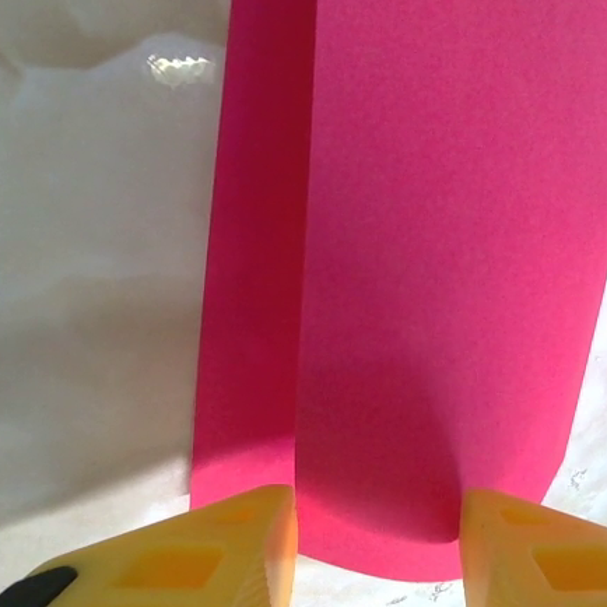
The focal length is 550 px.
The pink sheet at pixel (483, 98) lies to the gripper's right.
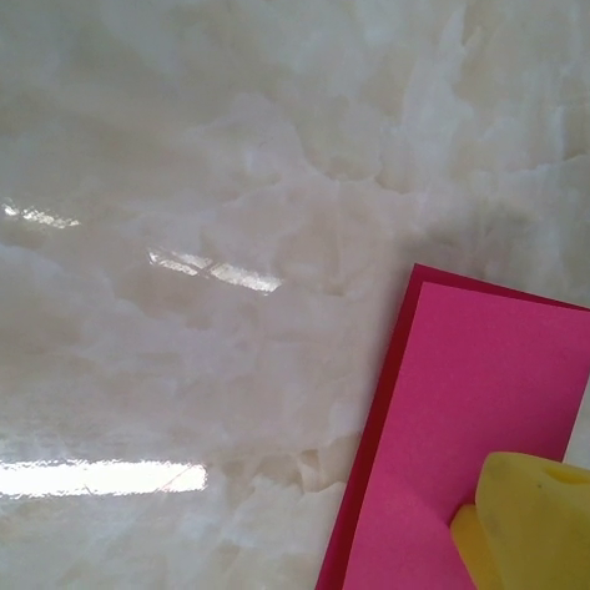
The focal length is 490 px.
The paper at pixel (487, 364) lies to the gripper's right.
